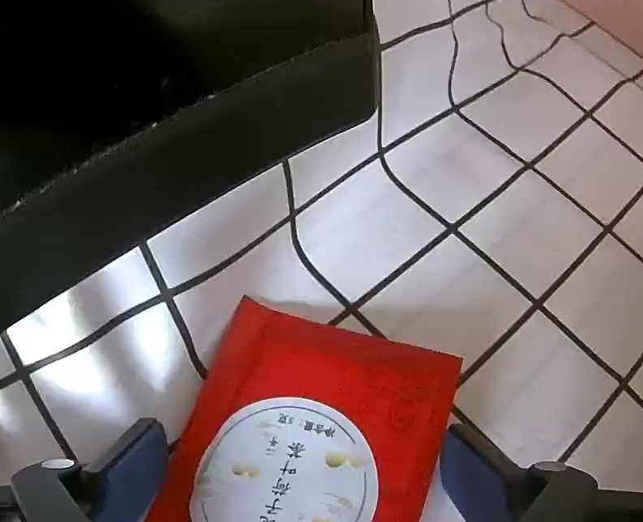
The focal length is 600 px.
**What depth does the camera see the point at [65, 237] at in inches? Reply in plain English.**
3 inches or so.

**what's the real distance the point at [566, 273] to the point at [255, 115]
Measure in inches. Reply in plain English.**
roughly 6 inches

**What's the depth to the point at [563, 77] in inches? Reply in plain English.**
Around 10 inches.

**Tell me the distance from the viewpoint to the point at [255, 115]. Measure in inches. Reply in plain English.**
About 3 inches.

